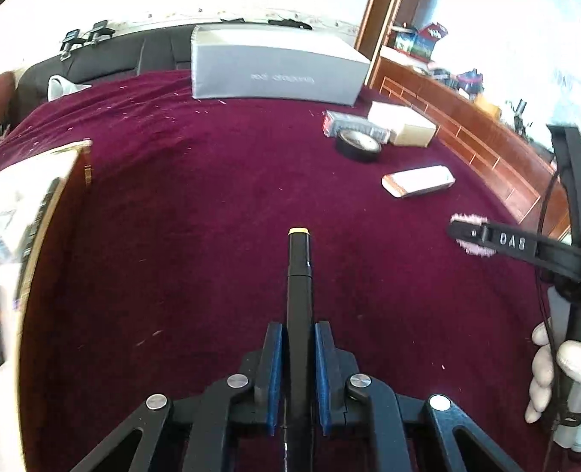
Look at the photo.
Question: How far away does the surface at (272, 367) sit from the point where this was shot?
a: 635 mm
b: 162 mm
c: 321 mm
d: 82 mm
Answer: d

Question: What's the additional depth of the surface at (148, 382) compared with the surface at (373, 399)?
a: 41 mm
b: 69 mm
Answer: a

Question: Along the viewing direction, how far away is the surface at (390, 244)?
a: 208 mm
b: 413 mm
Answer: a

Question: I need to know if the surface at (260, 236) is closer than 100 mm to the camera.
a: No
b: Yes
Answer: a

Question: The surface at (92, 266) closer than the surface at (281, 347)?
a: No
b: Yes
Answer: a

